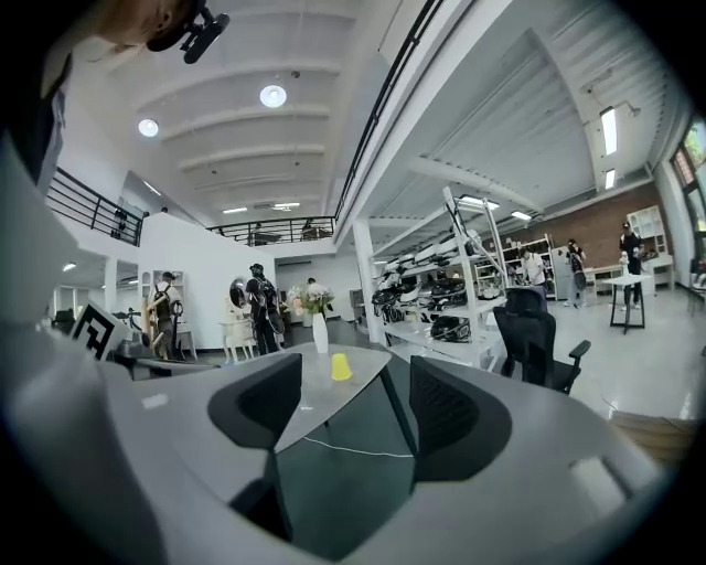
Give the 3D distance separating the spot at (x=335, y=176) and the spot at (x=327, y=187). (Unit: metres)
0.88
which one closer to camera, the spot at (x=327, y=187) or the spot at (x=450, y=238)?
spot at (x=450, y=238)
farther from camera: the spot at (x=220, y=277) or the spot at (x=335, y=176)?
spot at (x=335, y=176)
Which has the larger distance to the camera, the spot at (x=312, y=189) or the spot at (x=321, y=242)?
spot at (x=312, y=189)
